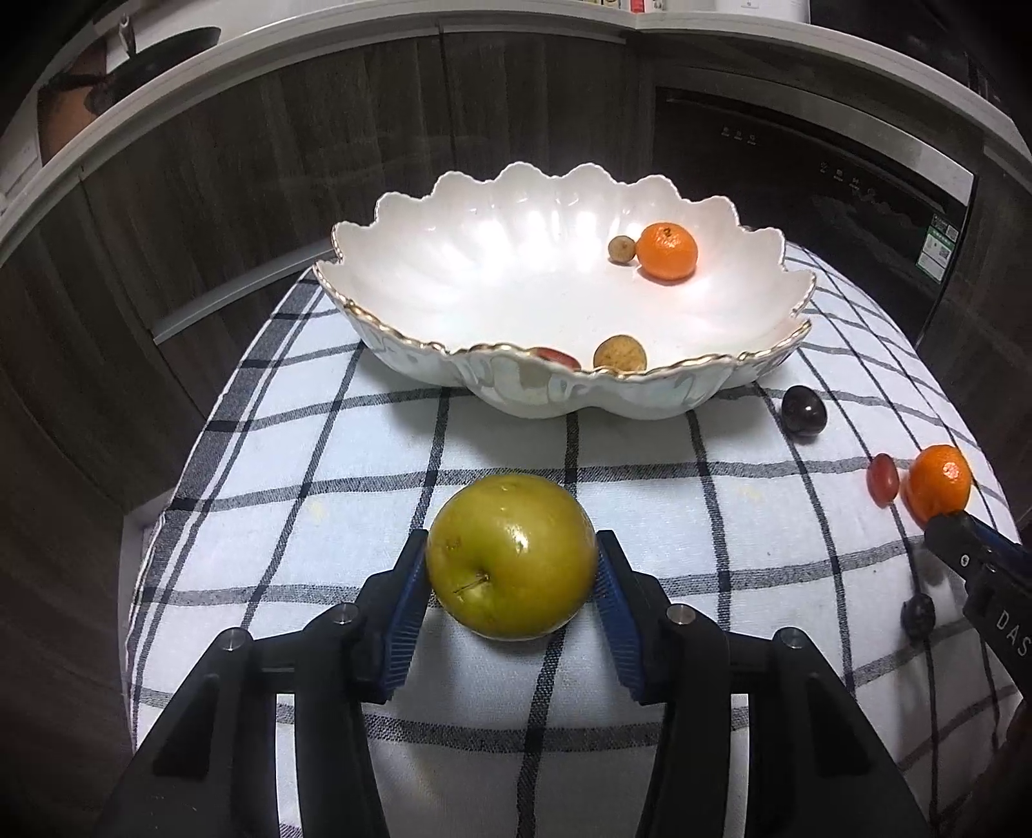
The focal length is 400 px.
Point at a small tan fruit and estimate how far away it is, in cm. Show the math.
Position in the image: (621, 353)
Opposite edges: (597, 348), (646, 357)
Span in the image = √((646 − 597)² + (357 − 348)²) = 50 px
Actual span ≈ 2.3 cm
Depth = focal length × actual span / span in the image = 400 × 2.3 / 50 = 18.4 cm
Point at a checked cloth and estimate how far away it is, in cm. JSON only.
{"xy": [320, 455], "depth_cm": 17.9}
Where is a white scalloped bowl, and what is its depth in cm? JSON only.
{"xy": [471, 274], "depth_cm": 27.4}
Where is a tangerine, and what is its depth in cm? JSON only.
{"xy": [668, 251], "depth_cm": 23.9}
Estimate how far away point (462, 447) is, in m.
0.18
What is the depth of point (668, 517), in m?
0.15
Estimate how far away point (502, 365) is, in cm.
11.8
